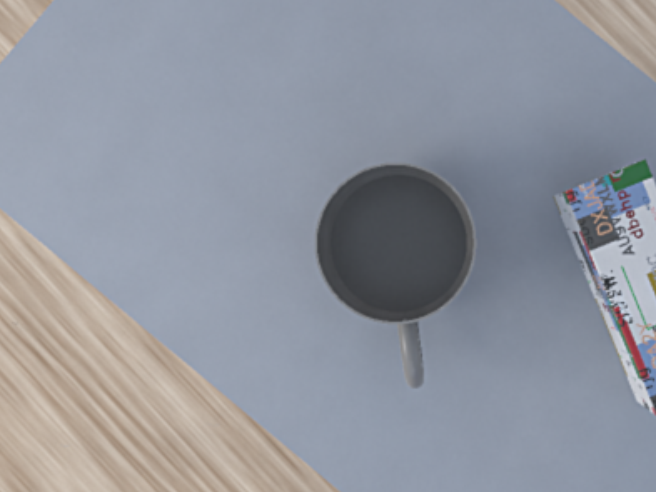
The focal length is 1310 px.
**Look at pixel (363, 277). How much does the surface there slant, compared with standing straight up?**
About 90 degrees

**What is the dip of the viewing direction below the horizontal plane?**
About 86 degrees

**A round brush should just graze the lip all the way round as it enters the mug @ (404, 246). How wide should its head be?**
About 7.9 cm

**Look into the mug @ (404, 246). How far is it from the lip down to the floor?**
About 7.4 cm

